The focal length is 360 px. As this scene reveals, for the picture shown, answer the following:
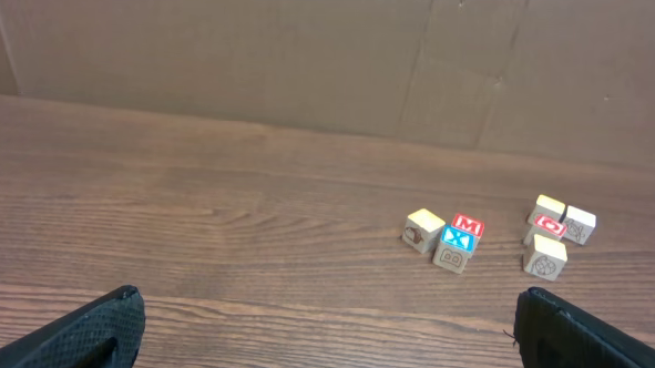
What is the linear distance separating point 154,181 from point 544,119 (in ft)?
2.042

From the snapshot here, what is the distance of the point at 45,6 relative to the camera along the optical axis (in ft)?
1.706

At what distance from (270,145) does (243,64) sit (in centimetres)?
14.2

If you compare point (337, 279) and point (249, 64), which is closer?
point (337, 279)

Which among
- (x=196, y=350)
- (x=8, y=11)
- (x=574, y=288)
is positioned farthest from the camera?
(x=8, y=11)

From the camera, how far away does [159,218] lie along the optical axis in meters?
0.360

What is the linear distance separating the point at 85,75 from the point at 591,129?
865 millimetres

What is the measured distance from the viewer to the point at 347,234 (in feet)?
1.256

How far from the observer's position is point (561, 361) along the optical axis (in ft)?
0.241

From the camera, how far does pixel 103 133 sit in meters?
0.494

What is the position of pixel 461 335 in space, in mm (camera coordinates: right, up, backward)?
(108, -122, -292)

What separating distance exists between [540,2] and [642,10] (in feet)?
0.522

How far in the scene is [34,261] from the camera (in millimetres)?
293

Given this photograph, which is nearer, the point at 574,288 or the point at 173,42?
the point at 574,288

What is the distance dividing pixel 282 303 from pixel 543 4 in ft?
1.838

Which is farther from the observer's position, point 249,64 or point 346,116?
point 346,116

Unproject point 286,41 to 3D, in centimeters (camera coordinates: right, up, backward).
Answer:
(-6.3, 21.8, -54.6)

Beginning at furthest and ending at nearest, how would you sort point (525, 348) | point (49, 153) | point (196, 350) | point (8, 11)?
1. point (8, 11)
2. point (49, 153)
3. point (196, 350)
4. point (525, 348)

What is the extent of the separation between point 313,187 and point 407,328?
8.34 inches

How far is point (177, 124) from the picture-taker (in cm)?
55.0

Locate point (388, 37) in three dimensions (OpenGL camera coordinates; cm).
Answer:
(9.3, 22.4, -54.5)

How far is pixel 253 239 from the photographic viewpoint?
353 millimetres

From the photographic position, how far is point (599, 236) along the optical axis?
17.59 inches
